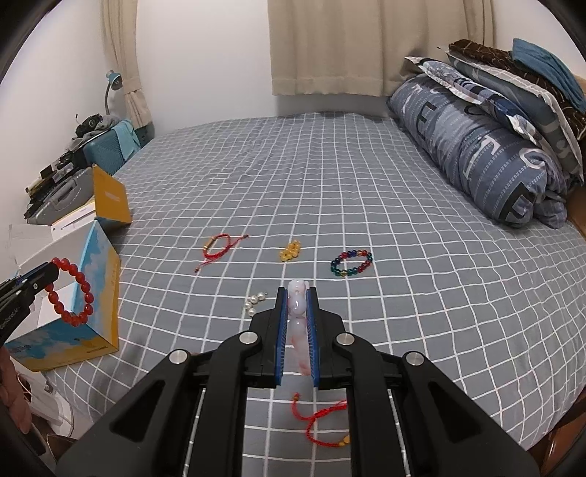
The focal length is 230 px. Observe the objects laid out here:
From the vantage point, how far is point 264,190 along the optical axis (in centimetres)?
59.8

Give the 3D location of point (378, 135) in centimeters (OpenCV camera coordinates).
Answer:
(34.2, -44.7, 86.3)

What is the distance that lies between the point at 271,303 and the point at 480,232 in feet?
1.527

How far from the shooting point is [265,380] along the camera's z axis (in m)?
0.061

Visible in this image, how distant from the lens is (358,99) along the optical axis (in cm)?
99.0

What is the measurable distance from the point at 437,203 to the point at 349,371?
57.5 cm

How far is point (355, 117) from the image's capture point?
991mm

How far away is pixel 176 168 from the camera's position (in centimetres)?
79.8

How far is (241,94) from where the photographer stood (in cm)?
100.8

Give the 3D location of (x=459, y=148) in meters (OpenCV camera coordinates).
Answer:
(0.459, -0.258, 0.487)

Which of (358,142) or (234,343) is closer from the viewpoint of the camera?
(234,343)

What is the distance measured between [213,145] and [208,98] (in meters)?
0.393

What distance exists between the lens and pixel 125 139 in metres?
0.925

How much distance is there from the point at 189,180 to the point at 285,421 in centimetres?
75.2

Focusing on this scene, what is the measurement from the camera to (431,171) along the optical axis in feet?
2.187

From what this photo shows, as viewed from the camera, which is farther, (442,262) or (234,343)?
(442,262)

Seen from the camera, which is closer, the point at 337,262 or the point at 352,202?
the point at 337,262
